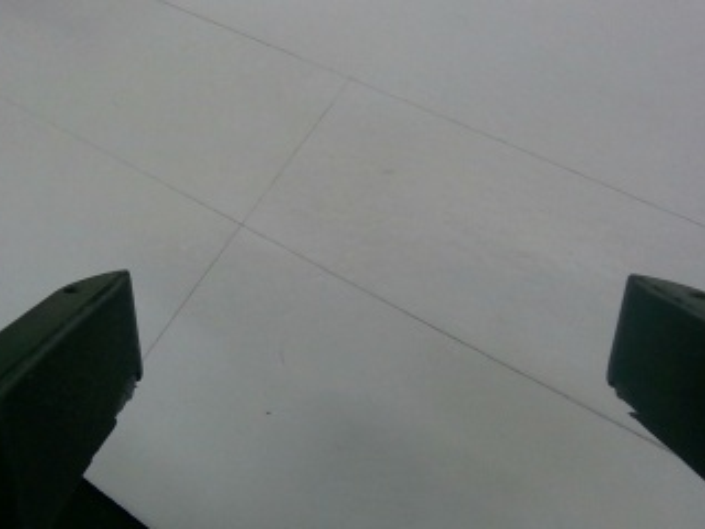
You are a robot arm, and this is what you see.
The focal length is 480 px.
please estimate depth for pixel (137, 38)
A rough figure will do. That's 10 inches.
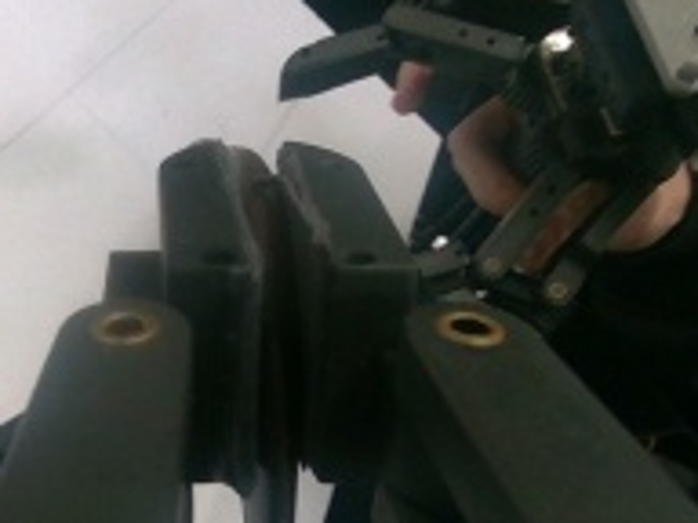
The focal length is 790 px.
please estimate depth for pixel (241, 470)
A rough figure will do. That's 4 inches.
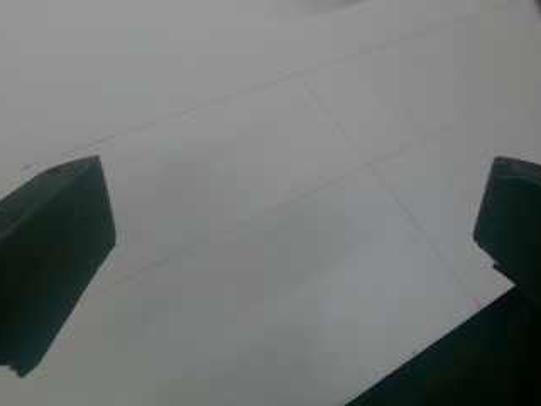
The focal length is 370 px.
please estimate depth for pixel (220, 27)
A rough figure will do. That's 12 inches.
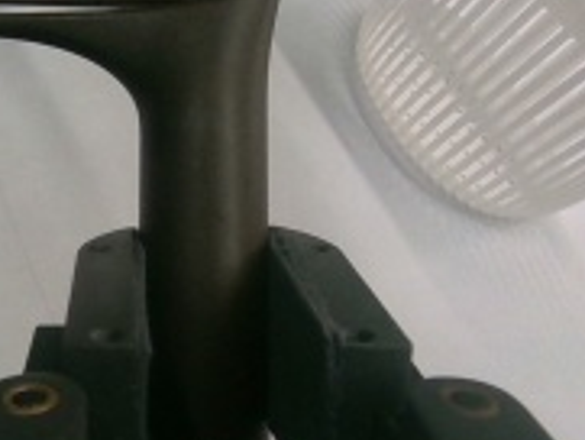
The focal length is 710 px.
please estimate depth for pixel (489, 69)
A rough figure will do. That's 11 inches.
